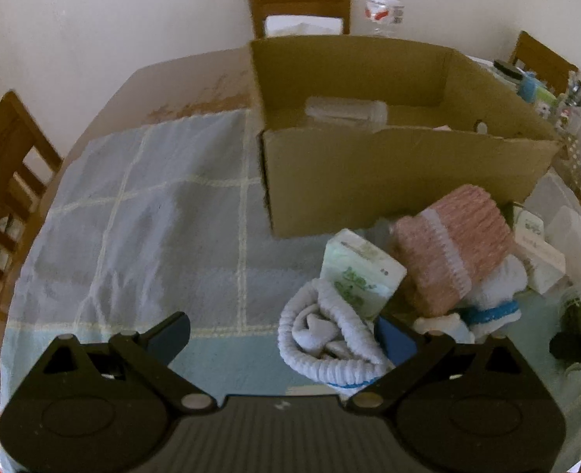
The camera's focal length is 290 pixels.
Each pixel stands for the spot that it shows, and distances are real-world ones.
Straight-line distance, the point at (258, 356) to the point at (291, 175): 122mm.
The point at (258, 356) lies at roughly 186mm from the camera.
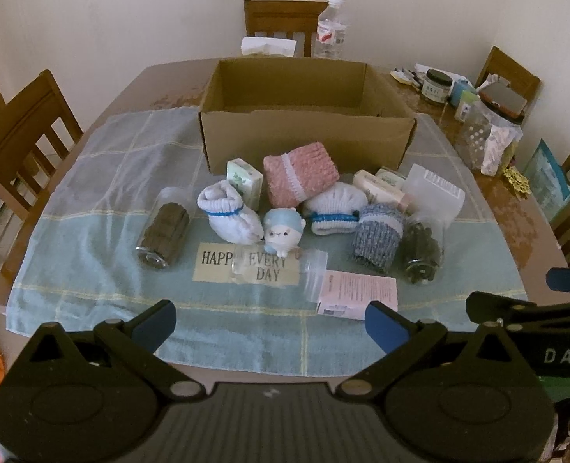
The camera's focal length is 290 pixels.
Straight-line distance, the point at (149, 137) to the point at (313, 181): 339mm.
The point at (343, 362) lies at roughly 259mm from the camera.
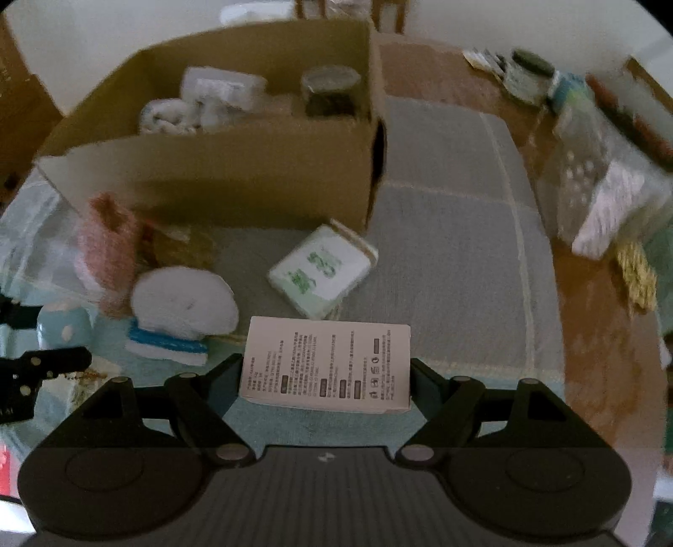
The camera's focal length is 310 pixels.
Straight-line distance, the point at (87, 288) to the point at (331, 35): 330mm.
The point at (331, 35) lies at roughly 254mm from the camera.
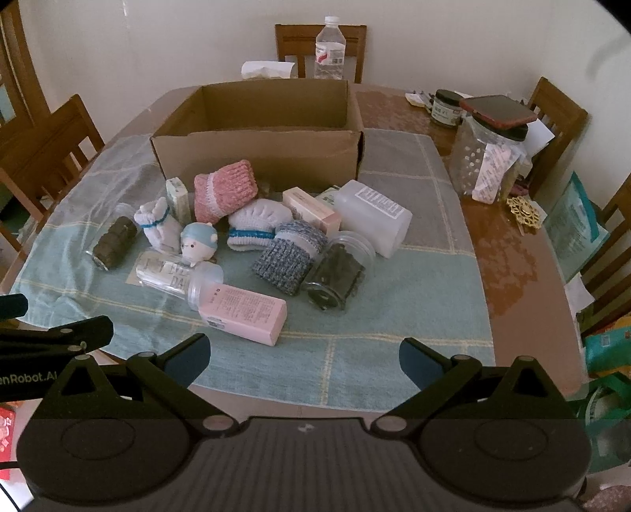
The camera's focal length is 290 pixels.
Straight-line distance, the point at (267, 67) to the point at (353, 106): 336mm.
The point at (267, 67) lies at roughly 567mm from the camera.
